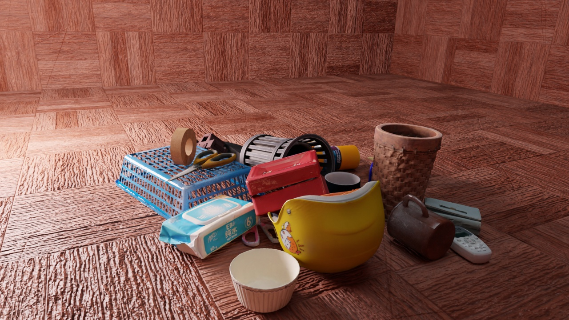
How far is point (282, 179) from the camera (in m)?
0.806
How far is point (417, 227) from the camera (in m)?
0.783
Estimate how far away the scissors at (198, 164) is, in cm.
99.9
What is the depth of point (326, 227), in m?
0.694
